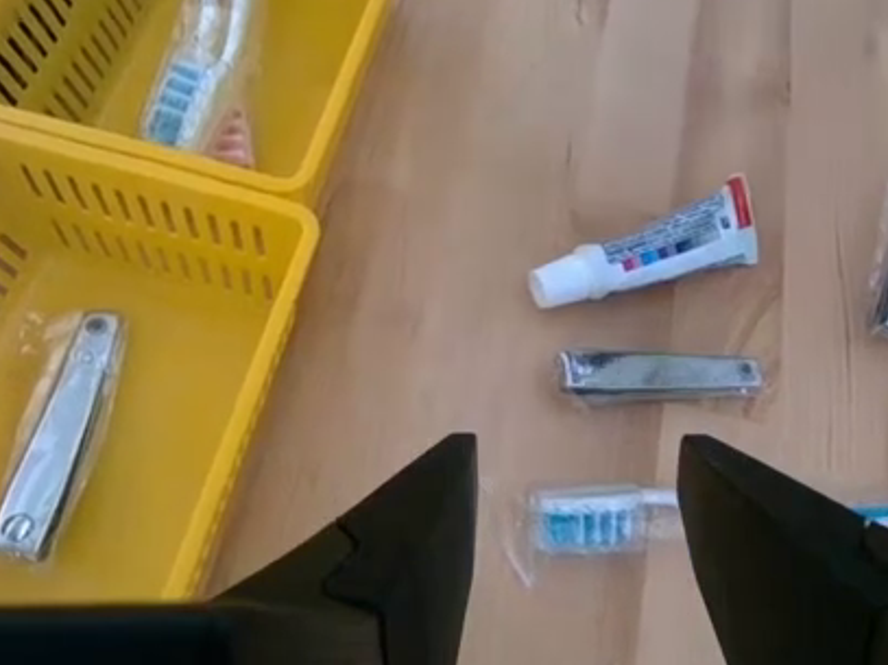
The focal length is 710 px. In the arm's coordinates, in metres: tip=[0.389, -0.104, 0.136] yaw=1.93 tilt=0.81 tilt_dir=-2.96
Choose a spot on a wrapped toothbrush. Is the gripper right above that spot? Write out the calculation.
Wrapped toothbrush: pixel (583, 522)
Where the gripper would land: (473, 583)
Gap right in the image ≈ 0.034 m
Gap up in the image ≈ 0.018 m
Image right, in the arm's axes = (cos(yaw), sin(yaw)) = (cos(1.93), sin(1.93)) = (-0.352, 0.936)
Image up, in the arm's axes = (-sin(yaw), cos(yaw)) = (-0.936, -0.352)
Move = gap right × image right + gap up × image up = 0.034 × (-0.352, 0.936) + 0.018 × (-0.936, -0.352) = (-0.029, 0.025) m
Goal = tip + move = (0.389, -0.104) + (-0.029, 0.025) = (0.360, -0.079) m
Distance to move = √((-0.029)² + 0.025²) = 0.038 m
Lined up (within 0.02 m)? 0.038 ≥ 0.02, so no
